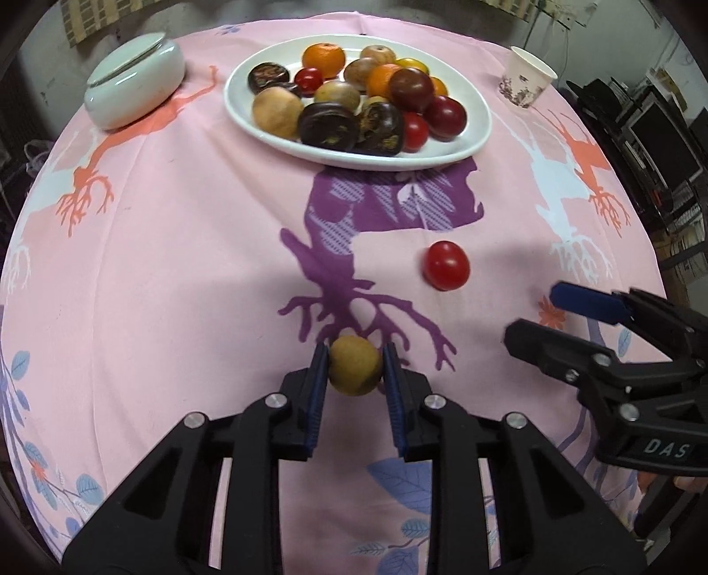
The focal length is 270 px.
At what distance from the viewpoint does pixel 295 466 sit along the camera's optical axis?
12.4cm

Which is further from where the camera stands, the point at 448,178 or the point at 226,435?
the point at 448,178

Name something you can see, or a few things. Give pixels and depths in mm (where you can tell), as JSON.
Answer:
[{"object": "white oval plate", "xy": [478, 133], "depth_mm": 199}, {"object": "red tomato", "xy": [447, 266], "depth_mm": 152}, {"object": "paper cup", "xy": [527, 82], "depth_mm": 224}, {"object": "small yellow-brown fruit", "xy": [355, 365], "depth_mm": 112}, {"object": "white lidded bowl", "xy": [133, 89]}, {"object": "pink printed tablecloth", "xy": [177, 266], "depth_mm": 151}]

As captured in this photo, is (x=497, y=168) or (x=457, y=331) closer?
(x=457, y=331)

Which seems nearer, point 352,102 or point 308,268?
point 308,268

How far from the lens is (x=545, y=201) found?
8.56 inches

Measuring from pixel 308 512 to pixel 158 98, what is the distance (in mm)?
399

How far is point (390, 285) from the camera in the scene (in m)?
0.167

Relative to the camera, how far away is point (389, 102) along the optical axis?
6.61 inches

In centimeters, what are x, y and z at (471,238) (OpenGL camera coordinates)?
(8.8, 3.2, -18.8)

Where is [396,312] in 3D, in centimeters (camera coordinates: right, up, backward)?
(2.5, -1.9, -16.2)

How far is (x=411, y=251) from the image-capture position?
0.177 metres

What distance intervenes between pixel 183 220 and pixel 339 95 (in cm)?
15.5

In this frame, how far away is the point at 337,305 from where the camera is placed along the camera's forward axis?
0.155 meters

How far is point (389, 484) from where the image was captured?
0.126 metres

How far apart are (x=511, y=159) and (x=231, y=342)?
0.982ft

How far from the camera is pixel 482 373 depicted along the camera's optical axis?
15.4 centimetres

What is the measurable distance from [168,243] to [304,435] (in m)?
0.159
